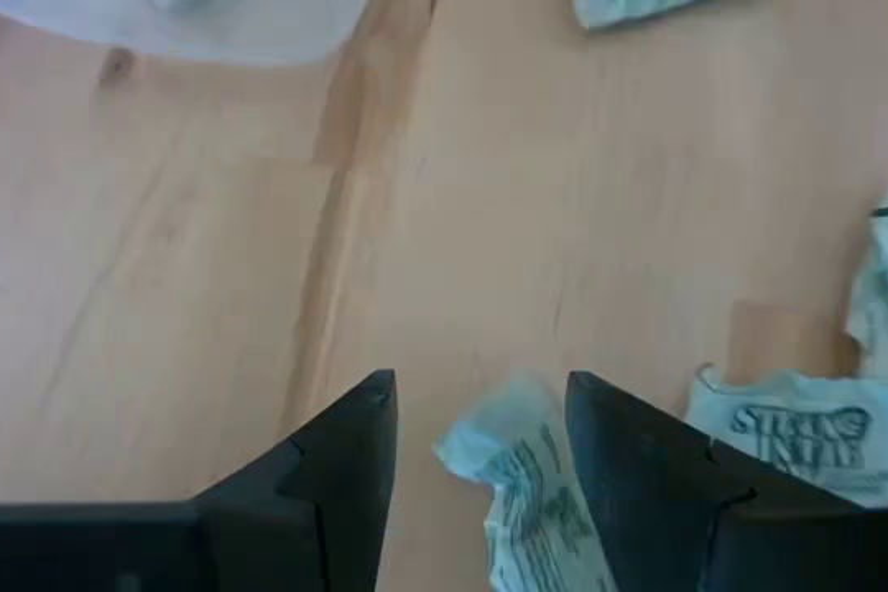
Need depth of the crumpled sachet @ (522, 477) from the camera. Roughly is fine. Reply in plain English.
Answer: The estimated depth of the crumpled sachet @ (522, 477) from the camera is 11 centimetres.
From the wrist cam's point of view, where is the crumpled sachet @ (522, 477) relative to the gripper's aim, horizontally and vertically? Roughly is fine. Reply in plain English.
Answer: The alignment correction needed for the crumpled sachet @ (522, 477) in the end effector's frame is 1 centimetre right and 2 centimetres down.
